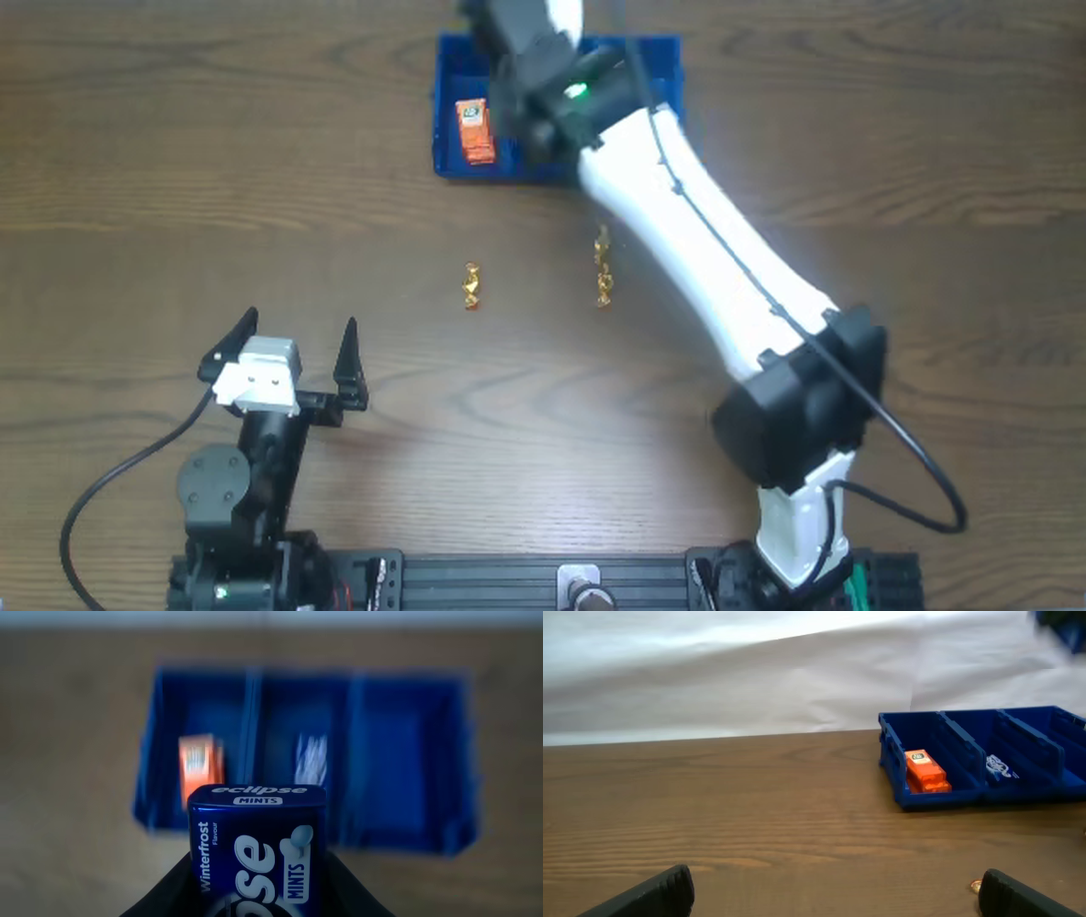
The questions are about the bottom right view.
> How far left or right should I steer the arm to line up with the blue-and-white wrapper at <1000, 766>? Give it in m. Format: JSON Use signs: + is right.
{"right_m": 0.227}
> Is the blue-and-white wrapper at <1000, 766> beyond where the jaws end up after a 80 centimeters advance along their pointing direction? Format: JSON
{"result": false}
